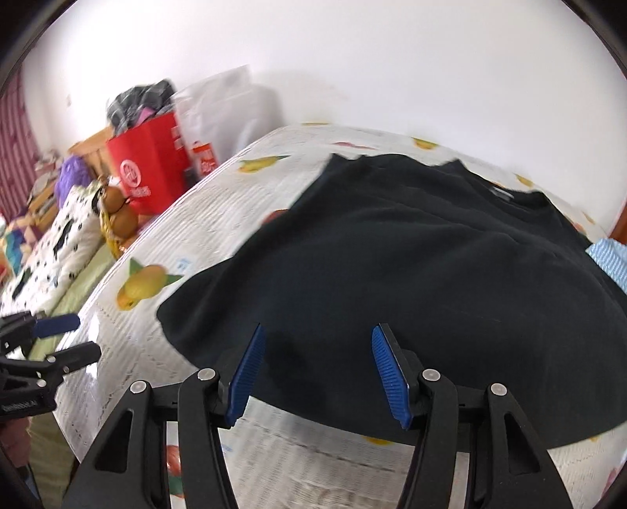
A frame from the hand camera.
1. If I'm looking through this camera, how far away is the point at (267, 269)?
Depth: 0.199 metres.
2. Checking: how far is the point at (408, 91) from my camera right now?
It's roughly 0.372 metres from the lens.
3. what's the gap in depth from the point at (247, 386) to the point at (357, 307)
Just about 0.087 metres.
4. I'd like to know which is nearer the camera: the point at (241, 285) or the point at (365, 414).
The nearer one is the point at (365, 414).
